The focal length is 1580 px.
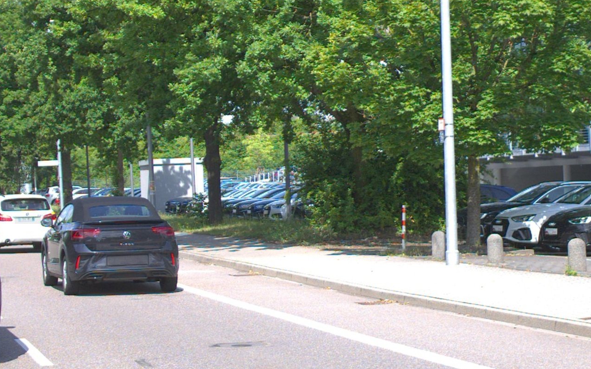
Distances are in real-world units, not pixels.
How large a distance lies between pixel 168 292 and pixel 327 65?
1099cm

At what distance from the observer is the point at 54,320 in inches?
792

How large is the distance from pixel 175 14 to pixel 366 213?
23.0ft

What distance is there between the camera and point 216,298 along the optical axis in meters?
23.3

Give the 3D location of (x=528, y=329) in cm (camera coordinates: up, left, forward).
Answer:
(-157, -254, 1724)

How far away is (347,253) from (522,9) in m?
7.48

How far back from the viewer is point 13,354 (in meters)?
14.7

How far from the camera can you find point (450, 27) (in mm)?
29849

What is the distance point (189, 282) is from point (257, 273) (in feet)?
18.2

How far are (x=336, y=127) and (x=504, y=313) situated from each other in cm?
2094

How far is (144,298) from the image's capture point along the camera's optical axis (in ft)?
77.8

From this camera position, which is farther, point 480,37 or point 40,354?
point 480,37

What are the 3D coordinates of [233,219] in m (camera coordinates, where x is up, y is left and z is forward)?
(-1.13, 1.97, 50.76)

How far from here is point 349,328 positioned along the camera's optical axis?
17902mm

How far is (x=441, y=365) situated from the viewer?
14.0m

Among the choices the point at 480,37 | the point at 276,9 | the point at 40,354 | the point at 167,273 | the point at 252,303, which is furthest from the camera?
the point at 276,9

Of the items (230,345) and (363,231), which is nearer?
(230,345)

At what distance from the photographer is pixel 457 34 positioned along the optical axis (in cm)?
2581

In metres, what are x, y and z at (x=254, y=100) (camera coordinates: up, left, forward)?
(2.12, 1.04, 40.09)

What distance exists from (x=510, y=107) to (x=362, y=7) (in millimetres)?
6436

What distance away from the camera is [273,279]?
27.6m

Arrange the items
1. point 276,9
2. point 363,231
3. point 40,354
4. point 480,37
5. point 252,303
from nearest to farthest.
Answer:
point 40,354, point 252,303, point 480,37, point 276,9, point 363,231
